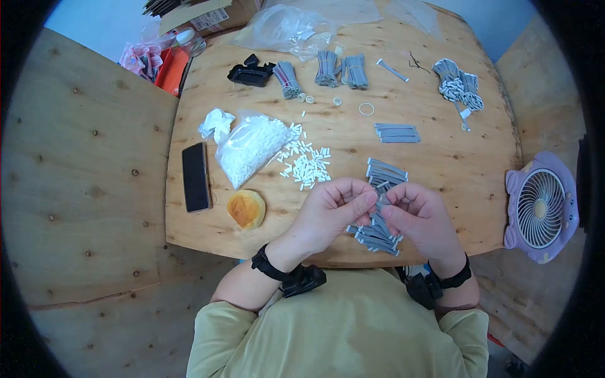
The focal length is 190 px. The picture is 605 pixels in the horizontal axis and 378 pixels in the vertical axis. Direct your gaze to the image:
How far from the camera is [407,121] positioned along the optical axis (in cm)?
35.6

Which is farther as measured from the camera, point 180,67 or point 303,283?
point 180,67

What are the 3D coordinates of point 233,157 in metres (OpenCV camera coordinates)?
(-0.124, -0.053, 0.374)

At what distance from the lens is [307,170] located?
1.261ft

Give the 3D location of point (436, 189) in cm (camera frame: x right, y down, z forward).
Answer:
(29.8, 1.1, 33.1)

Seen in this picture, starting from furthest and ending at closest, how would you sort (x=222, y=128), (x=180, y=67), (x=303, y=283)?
1. (x=180, y=67)
2. (x=222, y=128)
3. (x=303, y=283)

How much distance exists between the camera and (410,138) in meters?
0.351

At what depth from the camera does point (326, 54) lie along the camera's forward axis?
1.211ft

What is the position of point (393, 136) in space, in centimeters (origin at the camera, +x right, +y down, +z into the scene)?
(20.3, -9.7, 35.5)

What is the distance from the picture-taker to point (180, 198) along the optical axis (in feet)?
1.437

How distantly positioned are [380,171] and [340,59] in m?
0.287

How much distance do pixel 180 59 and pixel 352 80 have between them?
0.576 m

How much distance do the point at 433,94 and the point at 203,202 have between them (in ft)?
2.011

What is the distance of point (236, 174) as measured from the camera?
0.380m

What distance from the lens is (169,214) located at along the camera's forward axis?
0.450 meters

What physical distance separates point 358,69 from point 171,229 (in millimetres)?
618

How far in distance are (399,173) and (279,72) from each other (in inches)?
13.32

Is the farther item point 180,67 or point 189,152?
point 180,67

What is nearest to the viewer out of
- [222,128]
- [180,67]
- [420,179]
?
[420,179]

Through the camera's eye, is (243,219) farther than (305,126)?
No

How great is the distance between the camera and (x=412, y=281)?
0.659 ft

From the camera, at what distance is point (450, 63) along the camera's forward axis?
0.297 meters

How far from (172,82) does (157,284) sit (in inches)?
24.54
